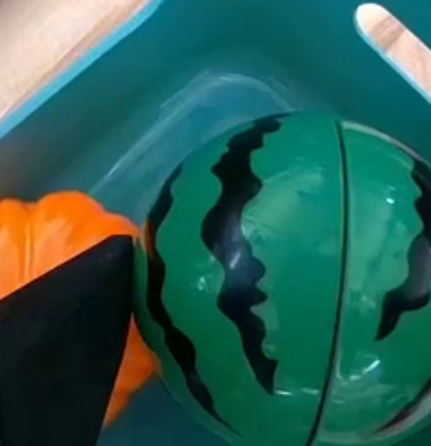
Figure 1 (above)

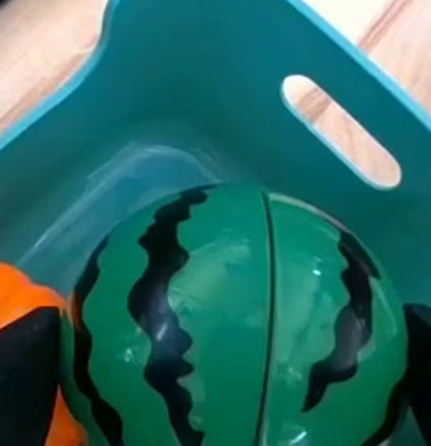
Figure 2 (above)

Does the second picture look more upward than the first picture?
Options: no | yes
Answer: yes
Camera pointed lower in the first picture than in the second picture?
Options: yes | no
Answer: yes
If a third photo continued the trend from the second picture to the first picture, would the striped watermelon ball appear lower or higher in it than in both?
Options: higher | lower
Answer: higher
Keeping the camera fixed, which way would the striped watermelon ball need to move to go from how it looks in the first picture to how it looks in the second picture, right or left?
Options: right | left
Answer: left
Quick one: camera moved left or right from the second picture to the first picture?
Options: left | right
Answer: left
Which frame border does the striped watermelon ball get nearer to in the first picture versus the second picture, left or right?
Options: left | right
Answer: right
